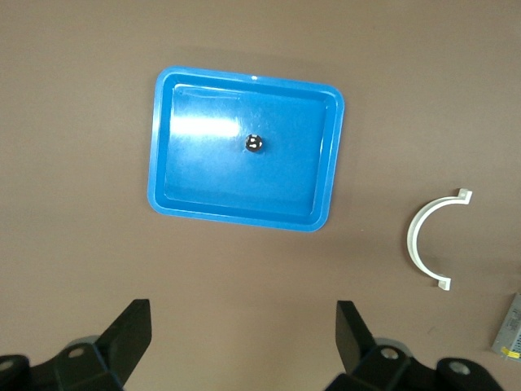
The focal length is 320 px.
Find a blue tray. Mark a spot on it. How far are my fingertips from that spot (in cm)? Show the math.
Where the fingertips would meet: pixel (243, 318), depth ≈ 16.4 cm
Blue tray: pixel (235, 219), depth ≈ 58.5 cm
Ahead = object depth − fingertip depth = 58.5 − 16.4 = 42.1 cm
Right of the fingertips ≈ -4.0 cm
Down from the fingertips ≈ -2.4 cm
Straight-line distance = √(ahead² + right² + down²) = √(42.1² + (-4.0)² + (-2.4)²) = 42.4 cm
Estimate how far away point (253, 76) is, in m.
0.54
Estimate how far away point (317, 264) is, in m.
0.62
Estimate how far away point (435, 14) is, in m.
0.56
